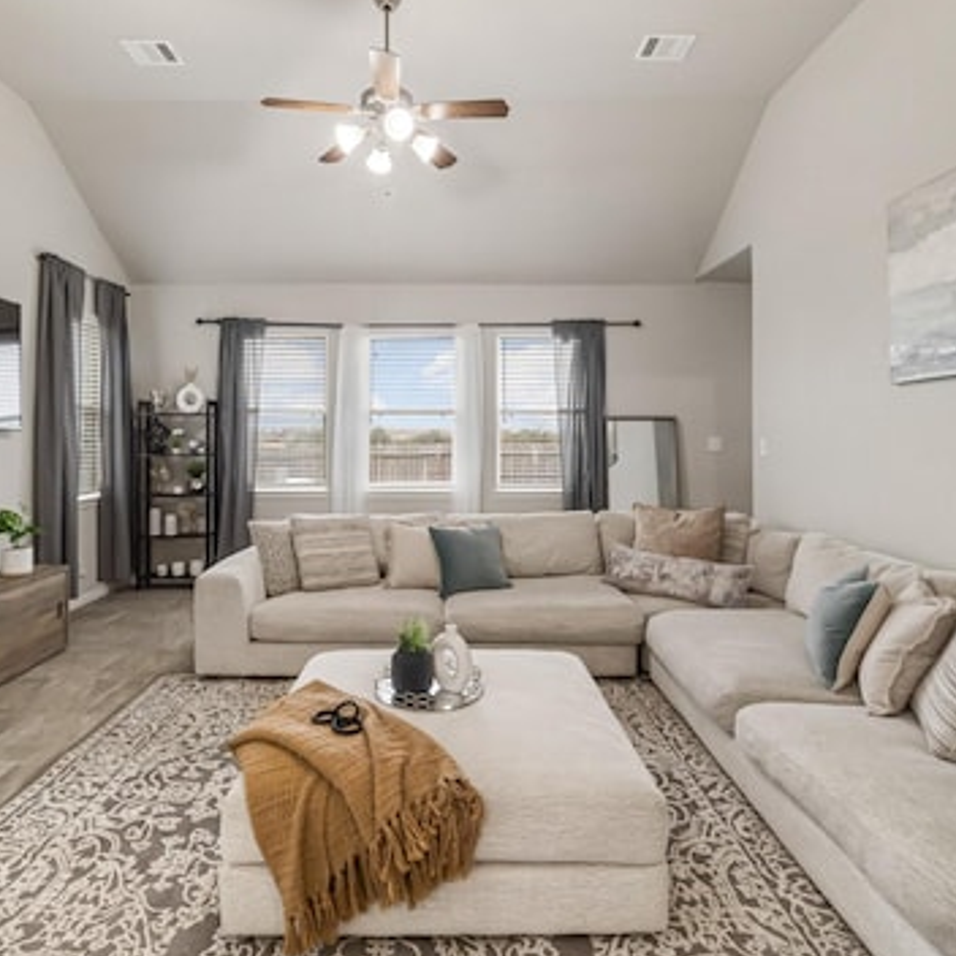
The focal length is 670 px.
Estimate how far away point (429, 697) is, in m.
2.194
